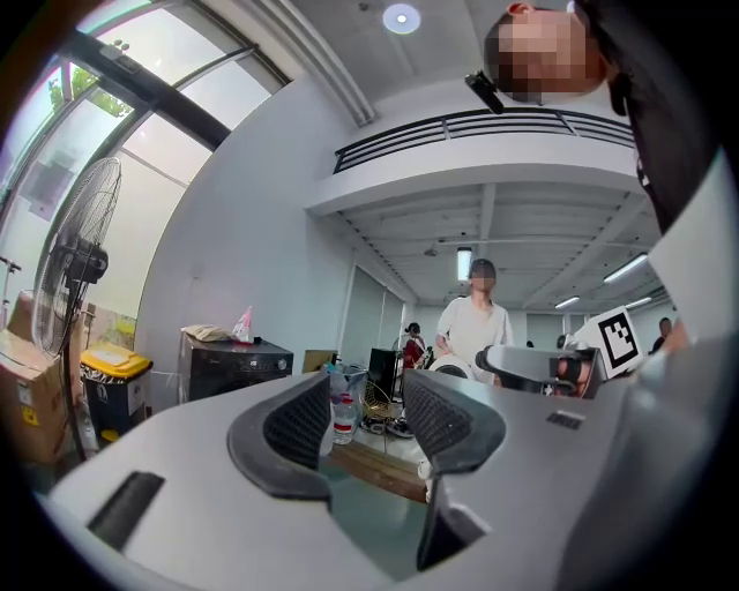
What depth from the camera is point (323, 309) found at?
90.69 inches

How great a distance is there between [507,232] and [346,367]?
9.945 ft

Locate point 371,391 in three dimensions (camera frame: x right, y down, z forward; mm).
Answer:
(45, 1453, 2291)

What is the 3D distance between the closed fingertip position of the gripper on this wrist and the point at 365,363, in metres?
3.786

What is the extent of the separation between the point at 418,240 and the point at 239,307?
2576mm

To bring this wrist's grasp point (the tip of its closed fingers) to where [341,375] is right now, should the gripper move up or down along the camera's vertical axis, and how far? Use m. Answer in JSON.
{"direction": "down", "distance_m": 0.939}

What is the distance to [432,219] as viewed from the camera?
2.162m

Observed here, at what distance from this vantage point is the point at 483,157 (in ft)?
3.360

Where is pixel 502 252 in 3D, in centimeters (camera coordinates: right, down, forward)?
(228.5, -65.9, 248.4)

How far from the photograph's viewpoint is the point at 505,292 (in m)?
4.141

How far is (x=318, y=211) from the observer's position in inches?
78.01

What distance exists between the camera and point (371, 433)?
1.851m

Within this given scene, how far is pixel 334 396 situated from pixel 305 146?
3.131m

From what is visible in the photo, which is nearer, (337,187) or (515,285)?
(337,187)

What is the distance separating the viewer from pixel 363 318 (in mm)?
3455

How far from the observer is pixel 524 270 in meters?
2.839

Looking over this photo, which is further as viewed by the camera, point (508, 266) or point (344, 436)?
point (508, 266)

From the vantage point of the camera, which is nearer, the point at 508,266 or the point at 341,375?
the point at 341,375

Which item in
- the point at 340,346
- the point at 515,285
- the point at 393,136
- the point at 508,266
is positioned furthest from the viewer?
the point at 515,285

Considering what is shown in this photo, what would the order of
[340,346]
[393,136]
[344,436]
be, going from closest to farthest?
1. [344,436]
2. [393,136]
3. [340,346]

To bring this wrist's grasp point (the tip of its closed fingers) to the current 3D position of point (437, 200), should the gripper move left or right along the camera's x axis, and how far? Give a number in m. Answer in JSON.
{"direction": "right", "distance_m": 0.788}

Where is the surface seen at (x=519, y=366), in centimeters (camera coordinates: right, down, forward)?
(14.5, 7.3, 12.8)

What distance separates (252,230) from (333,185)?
3.369ft

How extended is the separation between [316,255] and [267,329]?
3.551 feet

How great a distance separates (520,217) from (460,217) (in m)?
0.797

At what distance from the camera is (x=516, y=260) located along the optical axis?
8.481 ft

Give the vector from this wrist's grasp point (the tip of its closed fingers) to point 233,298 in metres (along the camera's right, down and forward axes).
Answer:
(-1.175, 0.012, 1.183)
